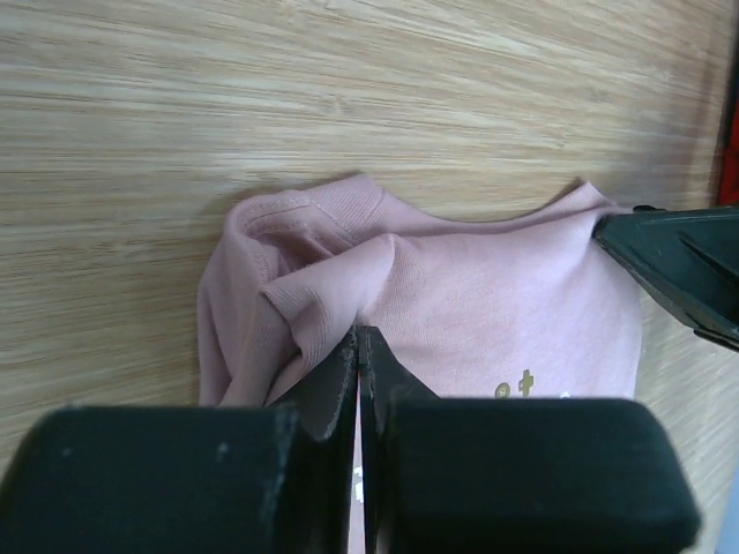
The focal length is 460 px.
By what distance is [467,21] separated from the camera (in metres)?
0.161

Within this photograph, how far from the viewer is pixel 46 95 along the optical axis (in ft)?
0.320

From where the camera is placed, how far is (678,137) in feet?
0.902

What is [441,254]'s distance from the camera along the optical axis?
0.162m

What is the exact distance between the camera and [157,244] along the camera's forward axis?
0.117 meters

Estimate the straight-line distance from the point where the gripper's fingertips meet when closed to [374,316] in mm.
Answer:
8

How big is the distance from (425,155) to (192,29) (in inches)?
3.30

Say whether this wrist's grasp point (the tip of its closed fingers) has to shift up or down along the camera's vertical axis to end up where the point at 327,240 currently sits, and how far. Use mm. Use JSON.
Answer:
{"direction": "up", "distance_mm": 30}

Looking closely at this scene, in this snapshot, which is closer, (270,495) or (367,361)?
(270,495)

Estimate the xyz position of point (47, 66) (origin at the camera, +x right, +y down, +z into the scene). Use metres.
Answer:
(-0.069, -0.046, 0.097)

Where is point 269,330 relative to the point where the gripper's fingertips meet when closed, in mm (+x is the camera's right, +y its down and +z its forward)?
(-23, -5, -29)

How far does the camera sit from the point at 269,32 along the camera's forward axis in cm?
12.2

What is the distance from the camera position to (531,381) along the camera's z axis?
0.688 ft

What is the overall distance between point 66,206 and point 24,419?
52 mm

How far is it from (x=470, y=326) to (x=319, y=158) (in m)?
0.087

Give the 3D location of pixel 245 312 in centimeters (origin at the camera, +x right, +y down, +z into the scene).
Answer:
(-3.4, 0.9, 12.3)

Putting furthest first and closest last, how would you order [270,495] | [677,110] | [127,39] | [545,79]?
[677,110]
[545,79]
[127,39]
[270,495]

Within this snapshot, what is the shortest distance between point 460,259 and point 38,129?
0.422 feet

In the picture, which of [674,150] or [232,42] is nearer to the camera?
[232,42]

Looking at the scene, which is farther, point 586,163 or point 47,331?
point 586,163

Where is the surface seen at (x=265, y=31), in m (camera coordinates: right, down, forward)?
(-0.029, -0.067, 0.121)

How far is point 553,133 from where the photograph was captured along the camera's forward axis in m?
0.203

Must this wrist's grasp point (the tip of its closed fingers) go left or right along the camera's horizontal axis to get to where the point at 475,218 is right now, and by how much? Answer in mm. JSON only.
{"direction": "right", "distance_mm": 46}

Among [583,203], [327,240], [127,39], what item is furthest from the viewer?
[583,203]

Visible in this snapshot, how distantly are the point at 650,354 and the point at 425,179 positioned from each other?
9.97 inches

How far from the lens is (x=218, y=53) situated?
0.116 meters

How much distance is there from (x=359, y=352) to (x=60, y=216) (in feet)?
0.256
